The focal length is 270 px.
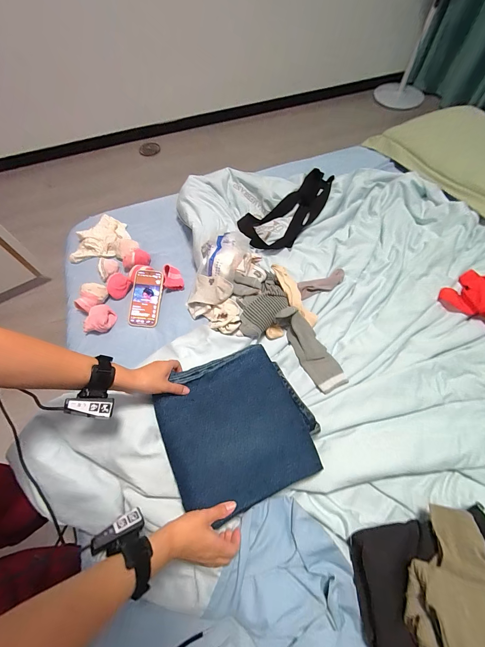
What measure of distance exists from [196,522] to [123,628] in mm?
268

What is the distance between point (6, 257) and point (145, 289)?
980 millimetres

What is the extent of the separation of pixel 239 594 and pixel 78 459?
381mm

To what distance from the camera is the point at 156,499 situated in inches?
20.14

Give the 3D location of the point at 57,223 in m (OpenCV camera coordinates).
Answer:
(-1.048, -0.567, 1.519)

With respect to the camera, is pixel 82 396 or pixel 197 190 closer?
pixel 82 396

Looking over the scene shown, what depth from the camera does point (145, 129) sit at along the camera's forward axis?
1777 mm

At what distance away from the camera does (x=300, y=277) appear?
78.4 centimetres

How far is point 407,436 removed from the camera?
0.568 m

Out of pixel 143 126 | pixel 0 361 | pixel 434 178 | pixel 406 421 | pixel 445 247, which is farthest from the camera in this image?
pixel 143 126

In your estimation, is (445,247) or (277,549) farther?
(445,247)

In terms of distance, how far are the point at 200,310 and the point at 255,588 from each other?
0.567 meters

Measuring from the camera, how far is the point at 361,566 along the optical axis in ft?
1.455

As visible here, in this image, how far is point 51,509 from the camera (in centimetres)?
50.2

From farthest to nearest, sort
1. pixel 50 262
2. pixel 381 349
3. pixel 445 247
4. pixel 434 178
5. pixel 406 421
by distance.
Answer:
pixel 50 262 > pixel 434 178 > pixel 445 247 > pixel 381 349 > pixel 406 421

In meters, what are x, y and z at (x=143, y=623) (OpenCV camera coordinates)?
(-0.174, 0.529, 0.472)

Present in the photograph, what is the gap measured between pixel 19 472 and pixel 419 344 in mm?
912

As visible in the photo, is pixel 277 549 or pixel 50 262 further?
pixel 50 262

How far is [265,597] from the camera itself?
1.472 feet

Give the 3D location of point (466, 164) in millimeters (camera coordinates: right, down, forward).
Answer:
(949, -672, 1137)

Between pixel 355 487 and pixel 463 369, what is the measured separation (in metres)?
0.383

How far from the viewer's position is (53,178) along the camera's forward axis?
5.290 feet

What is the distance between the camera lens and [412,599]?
0.401 metres
